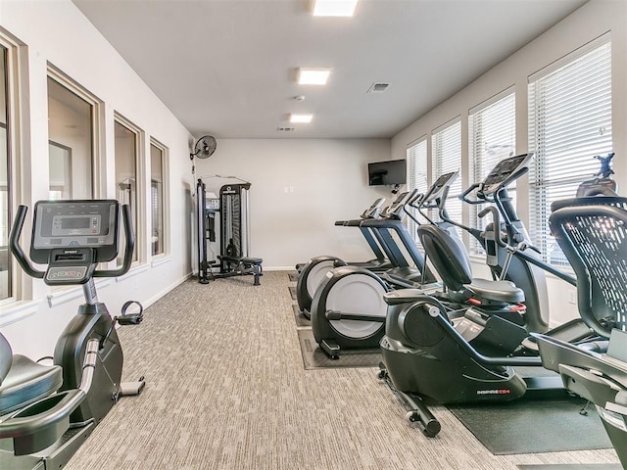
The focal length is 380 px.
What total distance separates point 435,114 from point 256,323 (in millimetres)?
4486

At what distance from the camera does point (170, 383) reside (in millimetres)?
2580

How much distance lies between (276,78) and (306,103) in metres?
1.11

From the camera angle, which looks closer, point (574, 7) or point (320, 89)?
point (574, 7)

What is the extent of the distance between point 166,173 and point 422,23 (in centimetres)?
434

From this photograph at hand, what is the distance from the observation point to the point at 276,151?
329 inches

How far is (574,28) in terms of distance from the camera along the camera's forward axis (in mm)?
3354

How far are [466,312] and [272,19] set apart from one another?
2902 millimetres

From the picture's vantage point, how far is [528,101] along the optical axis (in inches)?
156

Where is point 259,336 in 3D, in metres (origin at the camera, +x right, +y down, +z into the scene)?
(-0.52, 0.97, 3.63)

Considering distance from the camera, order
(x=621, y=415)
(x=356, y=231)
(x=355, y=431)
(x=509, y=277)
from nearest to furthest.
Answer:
(x=621, y=415) → (x=355, y=431) → (x=509, y=277) → (x=356, y=231)

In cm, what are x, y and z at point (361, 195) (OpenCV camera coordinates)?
(109, -89, 858)

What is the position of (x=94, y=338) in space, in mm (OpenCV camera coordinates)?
(-1143, 539, 1986)

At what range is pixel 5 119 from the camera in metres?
2.44

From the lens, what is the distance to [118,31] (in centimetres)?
352

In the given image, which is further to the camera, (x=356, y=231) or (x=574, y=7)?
(x=356, y=231)

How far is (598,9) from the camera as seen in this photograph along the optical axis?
310cm

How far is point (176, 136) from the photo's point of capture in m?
6.55

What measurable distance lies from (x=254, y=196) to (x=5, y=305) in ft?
20.2

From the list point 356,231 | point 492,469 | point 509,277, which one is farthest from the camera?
point 356,231

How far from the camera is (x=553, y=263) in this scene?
376 centimetres

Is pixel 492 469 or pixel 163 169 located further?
pixel 163 169

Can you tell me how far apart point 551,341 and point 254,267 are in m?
5.67
